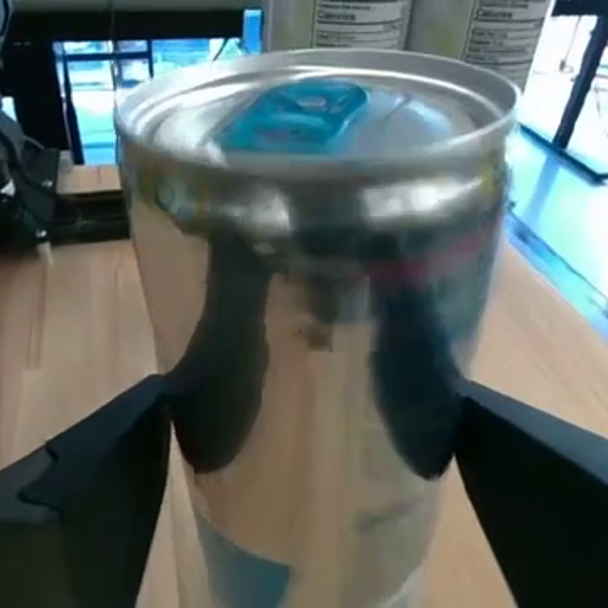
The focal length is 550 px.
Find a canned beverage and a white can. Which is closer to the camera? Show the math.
Canned beverage: at (313, 159), depth ≈ 6.2 cm
White can: at (326, 27), depth ≈ 19.1 cm
Compare the depths: 6.2 < 19.1
Answer: canned beverage
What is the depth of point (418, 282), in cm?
7.0
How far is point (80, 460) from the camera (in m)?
0.07
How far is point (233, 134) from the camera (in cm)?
7.4
